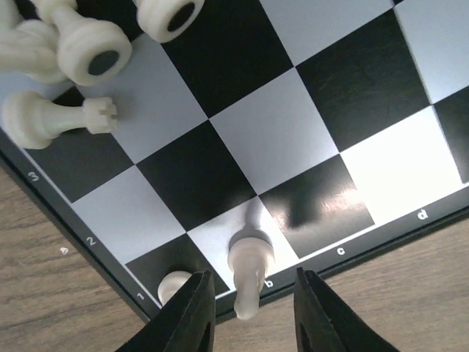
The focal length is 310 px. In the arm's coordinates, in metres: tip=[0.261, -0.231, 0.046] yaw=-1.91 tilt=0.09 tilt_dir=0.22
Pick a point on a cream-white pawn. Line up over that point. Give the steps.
Cream-white pawn: pixel (251, 260)
Where the gripper would land: (256, 276)
Error right in the picture ≈ -0.001 m
Error up in the picture ≈ 0.001 m
Picture right, in the arm's axes = (cos(yaw), sin(yaw)) = (cos(-1.91), sin(-1.91)) = (-0.333, -0.943)
Picture up, in the arm's axes = (-sin(yaw), cos(yaw)) = (0.943, -0.333)
Move = error right × picture right + error up × picture up = -0.001 × (-0.333, -0.943) + 0.001 × (0.943, -0.333) = (0.001, 0.001) m
New position = tip + move = (0.261, -0.231) + (0.001, 0.001) = (0.262, -0.230) m
Distance to move = √(0.001² + 0.001²) = 0.001 m
Lined up before the move (within 0.02 m)? 0.001 < 0.02, so yes
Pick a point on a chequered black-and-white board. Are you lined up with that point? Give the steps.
Chequered black-and-white board: pixel (332, 111)
Where the gripper would land: (256, 276)
Error right in the picture ≈ 0.024 m
Error up in the picture ≈ 0.051 m
Picture right, in the arm's axes = (cos(yaw), sin(yaw)) = (cos(-1.91), sin(-1.91)) = (-0.333, -0.943)
Picture up, in the arm's axes = (-sin(yaw), cos(yaw)) = (0.943, -0.333)
Move = error right × picture right + error up × picture up = 0.024 × (-0.333, -0.943) + 0.051 × (0.943, -0.333) = (0.040, -0.040) m
New position = tip + move = (0.261, -0.231) + (0.040, -0.040) = (0.301, -0.271) m
Distance to move = √(0.040² + (-0.040)²) = 0.057 m
Lined up (within 0.02 m)? 0.057 ≥ 0.02, so no
